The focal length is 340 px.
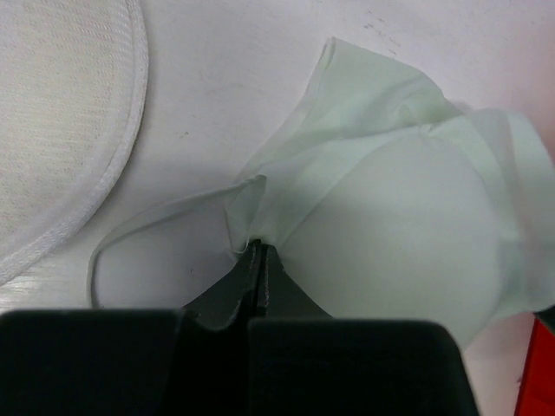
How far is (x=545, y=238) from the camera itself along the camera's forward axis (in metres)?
0.237

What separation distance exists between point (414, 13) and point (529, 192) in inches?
5.79

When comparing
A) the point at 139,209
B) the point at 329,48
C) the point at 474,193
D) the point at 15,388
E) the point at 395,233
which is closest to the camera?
the point at 15,388

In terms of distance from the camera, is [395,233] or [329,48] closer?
[329,48]

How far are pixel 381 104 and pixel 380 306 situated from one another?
10.9cm

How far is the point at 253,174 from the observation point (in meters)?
0.148

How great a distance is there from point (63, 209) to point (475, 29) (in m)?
0.249

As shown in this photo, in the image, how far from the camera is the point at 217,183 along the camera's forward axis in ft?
0.463

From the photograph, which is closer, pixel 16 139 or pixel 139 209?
pixel 16 139

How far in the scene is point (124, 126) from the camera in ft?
0.380

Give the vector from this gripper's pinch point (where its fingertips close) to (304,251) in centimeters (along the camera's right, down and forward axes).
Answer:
(2.0, 0.2, 1.4)

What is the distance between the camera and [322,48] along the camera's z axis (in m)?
0.158

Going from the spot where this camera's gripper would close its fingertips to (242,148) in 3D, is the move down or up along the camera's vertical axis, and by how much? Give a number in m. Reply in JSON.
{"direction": "up", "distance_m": 0.044}

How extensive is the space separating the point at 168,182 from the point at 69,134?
37 mm

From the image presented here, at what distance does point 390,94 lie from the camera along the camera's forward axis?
178mm

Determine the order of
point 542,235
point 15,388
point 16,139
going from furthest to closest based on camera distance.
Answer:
point 542,235 > point 16,139 > point 15,388

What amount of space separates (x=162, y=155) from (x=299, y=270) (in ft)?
0.267

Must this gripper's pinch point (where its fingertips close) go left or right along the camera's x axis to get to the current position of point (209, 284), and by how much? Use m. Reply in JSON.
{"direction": "left", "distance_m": 0.023}

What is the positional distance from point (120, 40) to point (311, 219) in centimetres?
10.5

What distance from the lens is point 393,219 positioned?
0.185 meters

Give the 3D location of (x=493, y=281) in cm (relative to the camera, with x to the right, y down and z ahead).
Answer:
(14.9, 4.8, 22.9)

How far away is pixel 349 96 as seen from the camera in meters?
0.168

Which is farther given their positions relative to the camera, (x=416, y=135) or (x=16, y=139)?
(x=416, y=135)

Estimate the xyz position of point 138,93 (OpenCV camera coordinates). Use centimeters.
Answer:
(-4.8, -4.1, 11.8)

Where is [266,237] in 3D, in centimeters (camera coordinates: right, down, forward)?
(-0.4, 1.2, 15.2)

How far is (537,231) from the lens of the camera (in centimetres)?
23.7

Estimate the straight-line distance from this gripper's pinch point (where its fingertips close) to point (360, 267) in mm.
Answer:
59
